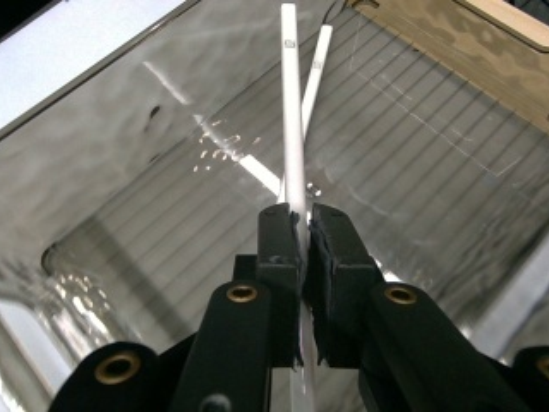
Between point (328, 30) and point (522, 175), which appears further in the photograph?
point (328, 30)

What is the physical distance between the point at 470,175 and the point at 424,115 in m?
0.042

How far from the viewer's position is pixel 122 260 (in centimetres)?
18.8

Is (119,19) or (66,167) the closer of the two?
(66,167)

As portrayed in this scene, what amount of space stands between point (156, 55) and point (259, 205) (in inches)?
3.39

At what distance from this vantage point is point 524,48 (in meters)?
0.196

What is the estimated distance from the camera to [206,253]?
0.617ft

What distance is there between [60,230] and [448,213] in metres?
0.199

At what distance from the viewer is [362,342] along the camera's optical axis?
74 millimetres

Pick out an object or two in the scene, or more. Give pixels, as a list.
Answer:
- white chopstick (292, 110)

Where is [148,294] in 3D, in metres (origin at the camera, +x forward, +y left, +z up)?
(0.182, 0.062, -0.044)

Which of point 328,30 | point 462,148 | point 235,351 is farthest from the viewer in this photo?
point 328,30

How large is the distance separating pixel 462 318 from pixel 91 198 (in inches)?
7.50

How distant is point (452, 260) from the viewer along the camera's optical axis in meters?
0.185

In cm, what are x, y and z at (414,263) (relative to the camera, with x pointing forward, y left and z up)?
(18.5, -6.8, -2.8)

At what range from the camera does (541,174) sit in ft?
0.656

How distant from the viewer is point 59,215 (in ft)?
0.588

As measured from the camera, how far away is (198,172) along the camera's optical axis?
0.203 metres
